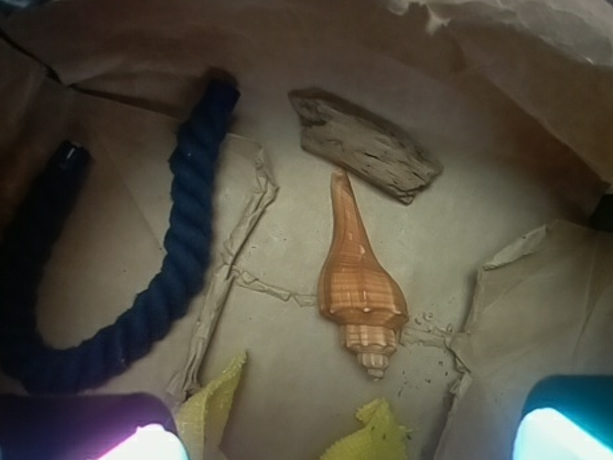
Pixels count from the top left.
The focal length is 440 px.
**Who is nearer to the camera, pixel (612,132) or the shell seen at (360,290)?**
Pixel (612,132).

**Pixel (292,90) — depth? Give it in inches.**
7.1 in.

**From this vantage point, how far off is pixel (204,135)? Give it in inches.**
6.8 in.

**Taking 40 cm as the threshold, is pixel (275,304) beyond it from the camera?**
No.

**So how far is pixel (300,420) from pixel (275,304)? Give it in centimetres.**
4.9 cm.

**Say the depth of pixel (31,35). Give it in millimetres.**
156 mm.

